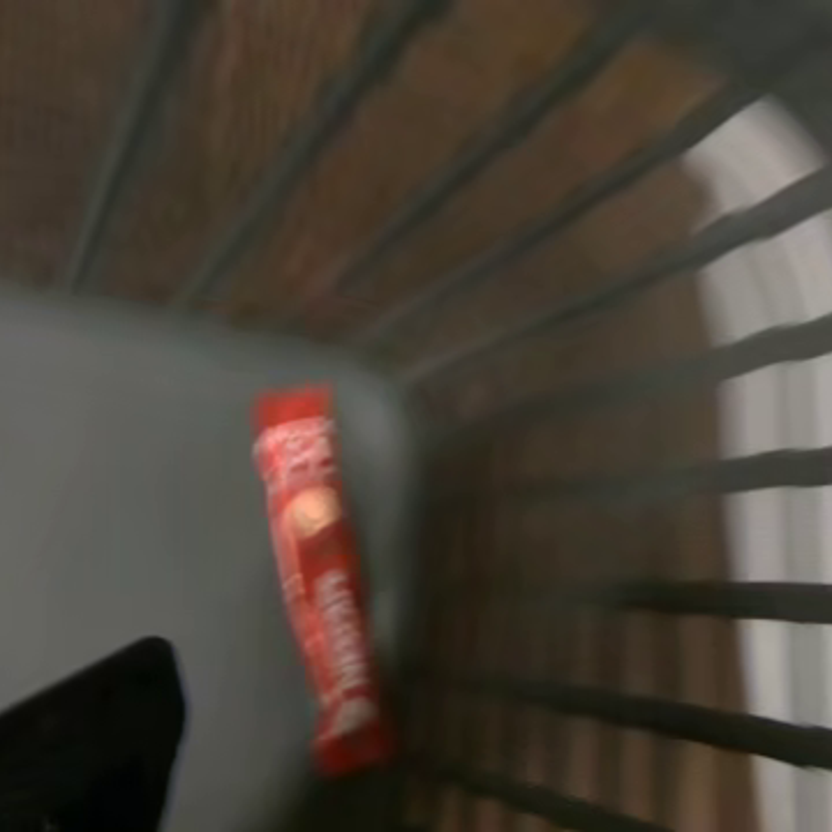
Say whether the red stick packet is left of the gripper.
yes

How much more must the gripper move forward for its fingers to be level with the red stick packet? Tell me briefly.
Around 16.5 cm to go.

